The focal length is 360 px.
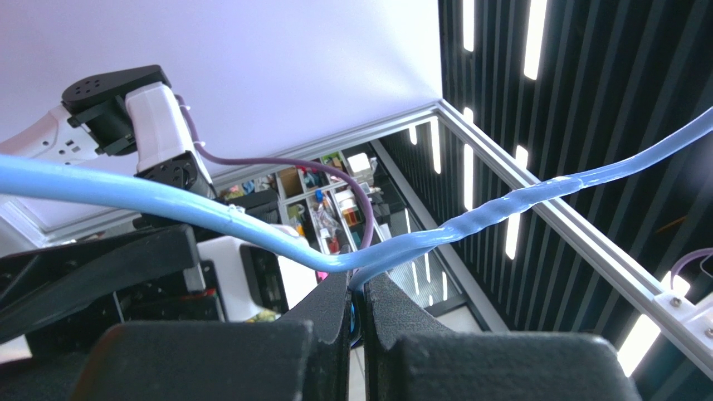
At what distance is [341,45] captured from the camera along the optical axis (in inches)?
27.93

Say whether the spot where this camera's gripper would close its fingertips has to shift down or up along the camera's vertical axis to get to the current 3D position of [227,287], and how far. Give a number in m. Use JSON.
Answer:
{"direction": "down", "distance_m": 0.033}

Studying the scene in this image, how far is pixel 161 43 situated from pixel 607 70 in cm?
191.7

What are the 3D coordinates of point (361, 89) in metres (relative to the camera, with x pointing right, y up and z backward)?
(-0.001, 0.246, -0.778)

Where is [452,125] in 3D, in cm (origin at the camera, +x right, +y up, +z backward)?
(20.0, 17.3, -79.5)

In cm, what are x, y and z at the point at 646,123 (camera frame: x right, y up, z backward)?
(139.9, 39.4, -175.5)

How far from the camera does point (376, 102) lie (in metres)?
0.808

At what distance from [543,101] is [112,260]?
8.283 feet

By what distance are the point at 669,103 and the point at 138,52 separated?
194.6 centimetres

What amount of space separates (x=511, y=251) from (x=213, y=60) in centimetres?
318.3

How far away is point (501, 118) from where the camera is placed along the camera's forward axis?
9.161ft

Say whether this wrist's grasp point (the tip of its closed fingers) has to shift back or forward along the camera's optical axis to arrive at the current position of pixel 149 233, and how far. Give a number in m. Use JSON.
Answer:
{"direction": "forward", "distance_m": 0.034}

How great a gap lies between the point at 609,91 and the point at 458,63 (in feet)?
5.121

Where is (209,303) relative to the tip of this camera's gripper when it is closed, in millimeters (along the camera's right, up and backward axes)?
(-88, -39, -61)

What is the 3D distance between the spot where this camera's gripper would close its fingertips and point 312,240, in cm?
494.4

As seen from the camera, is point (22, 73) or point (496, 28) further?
point (496, 28)

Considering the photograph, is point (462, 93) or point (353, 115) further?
point (462, 93)

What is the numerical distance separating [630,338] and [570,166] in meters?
1.041

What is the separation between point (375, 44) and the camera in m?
0.730

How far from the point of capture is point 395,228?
4982 mm

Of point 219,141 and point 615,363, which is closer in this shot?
point 615,363

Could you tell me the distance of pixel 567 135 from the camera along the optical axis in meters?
2.097

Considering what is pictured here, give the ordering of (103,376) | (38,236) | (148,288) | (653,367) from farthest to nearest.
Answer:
(653,367) → (38,236) → (148,288) → (103,376)

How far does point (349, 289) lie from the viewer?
100 mm

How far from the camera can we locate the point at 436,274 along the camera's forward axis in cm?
458.4

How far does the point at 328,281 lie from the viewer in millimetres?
103

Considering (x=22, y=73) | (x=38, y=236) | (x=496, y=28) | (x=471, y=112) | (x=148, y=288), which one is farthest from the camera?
(x=471, y=112)
